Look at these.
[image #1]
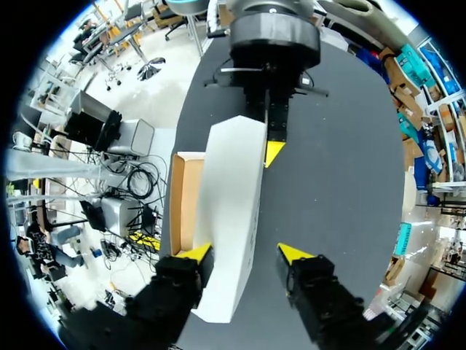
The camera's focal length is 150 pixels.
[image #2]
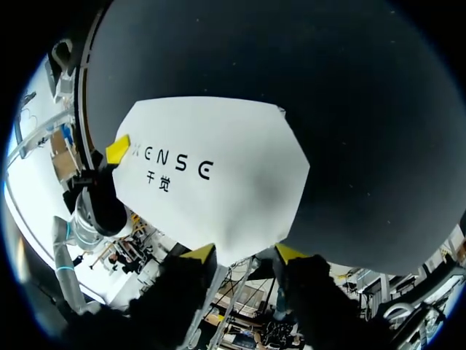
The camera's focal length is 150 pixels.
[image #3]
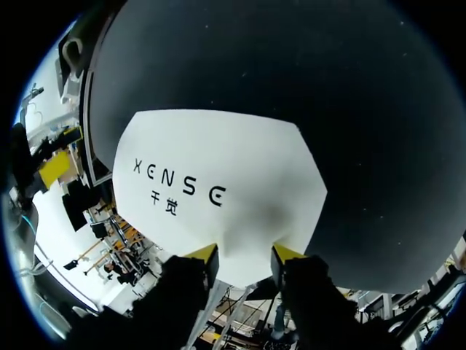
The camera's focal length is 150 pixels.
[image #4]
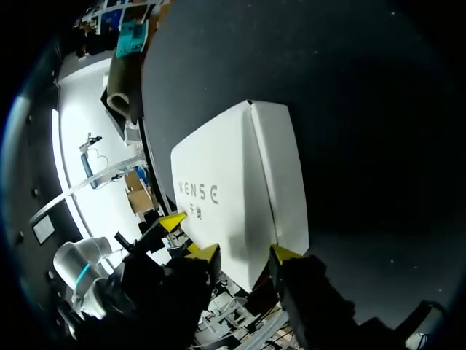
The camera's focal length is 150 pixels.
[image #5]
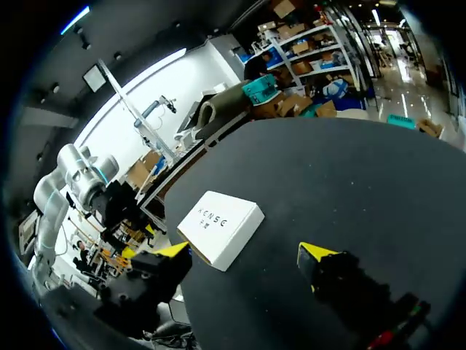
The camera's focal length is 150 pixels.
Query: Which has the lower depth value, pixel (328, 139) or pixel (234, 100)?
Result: Pixel (328, 139)
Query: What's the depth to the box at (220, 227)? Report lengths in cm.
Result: 30.7 centimetres
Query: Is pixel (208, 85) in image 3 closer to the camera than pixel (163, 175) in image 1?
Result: Yes
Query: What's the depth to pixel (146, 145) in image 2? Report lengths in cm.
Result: 15.3 centimetres
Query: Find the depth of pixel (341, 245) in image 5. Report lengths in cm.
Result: 18.9 centimetres
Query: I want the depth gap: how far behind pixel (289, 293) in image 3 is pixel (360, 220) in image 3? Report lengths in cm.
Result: 7.2 centimetres
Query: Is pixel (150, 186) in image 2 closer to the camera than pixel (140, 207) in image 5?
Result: Yes
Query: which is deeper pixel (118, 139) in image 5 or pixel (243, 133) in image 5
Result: Pixel (118, 139) in image 5
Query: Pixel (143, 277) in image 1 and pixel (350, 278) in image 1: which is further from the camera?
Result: Pixel (143, 277) in image 1
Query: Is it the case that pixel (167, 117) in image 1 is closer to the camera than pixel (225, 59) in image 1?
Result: No
